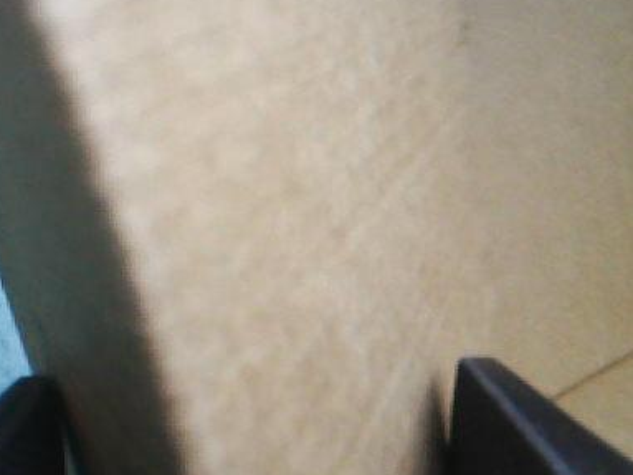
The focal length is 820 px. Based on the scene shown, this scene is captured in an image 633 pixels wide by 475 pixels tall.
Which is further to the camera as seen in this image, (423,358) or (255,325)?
(423,358)

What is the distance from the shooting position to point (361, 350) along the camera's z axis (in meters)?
0.105

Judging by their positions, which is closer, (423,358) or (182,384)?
(182,384)

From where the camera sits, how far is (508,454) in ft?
0.327

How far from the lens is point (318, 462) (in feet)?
0.299

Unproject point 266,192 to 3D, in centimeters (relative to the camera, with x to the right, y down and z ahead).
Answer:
(-0.5, -0.5, 8.6)

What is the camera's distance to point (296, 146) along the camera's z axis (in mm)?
93

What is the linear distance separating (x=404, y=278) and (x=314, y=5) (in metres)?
0.043

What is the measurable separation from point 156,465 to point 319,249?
0.102ft

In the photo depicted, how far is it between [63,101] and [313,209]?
0.123 feet

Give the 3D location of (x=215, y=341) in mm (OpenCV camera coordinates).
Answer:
(-9, 10, 75)

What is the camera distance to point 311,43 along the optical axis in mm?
99

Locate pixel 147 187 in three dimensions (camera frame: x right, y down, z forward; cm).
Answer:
(-1.4, -0.4, 6.9)

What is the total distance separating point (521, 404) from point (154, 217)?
0.056 metres

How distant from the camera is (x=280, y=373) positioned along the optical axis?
0.085m

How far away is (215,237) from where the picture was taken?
0.077 meters

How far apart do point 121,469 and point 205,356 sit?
0.028 m

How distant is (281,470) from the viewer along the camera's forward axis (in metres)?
0.084

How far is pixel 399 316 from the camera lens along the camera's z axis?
11.8cm

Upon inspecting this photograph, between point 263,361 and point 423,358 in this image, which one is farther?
point 423,358
